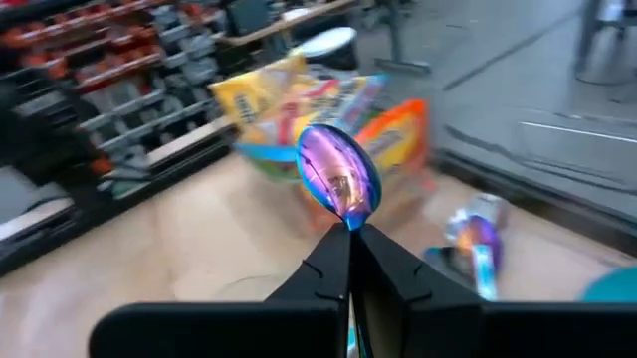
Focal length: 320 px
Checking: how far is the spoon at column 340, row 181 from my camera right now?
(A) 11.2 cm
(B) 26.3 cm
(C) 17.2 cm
A
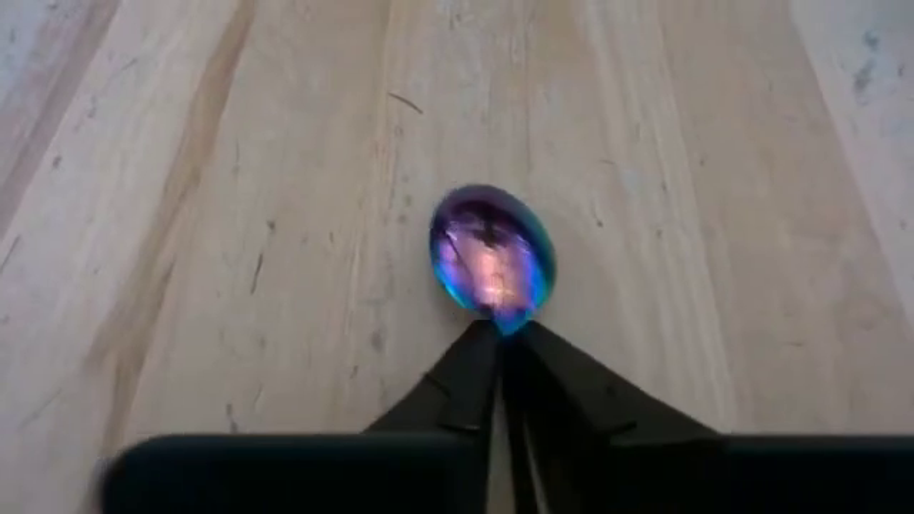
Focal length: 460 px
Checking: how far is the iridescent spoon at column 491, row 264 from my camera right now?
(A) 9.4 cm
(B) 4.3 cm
A
